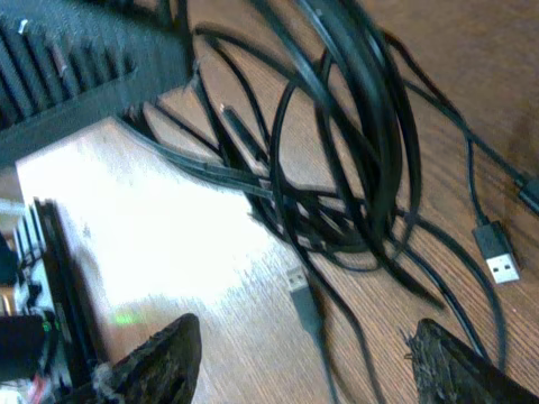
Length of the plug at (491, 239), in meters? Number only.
0.029

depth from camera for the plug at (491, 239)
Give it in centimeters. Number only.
18.1

